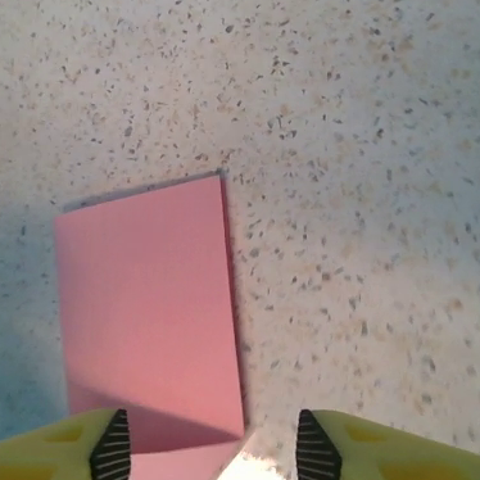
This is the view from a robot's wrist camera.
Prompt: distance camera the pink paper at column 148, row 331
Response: 21.5 cm.

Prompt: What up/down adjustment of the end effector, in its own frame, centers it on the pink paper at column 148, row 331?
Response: 5.5 cm down.

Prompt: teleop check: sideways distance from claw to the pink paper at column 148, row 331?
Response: 2.7 cm to the left.

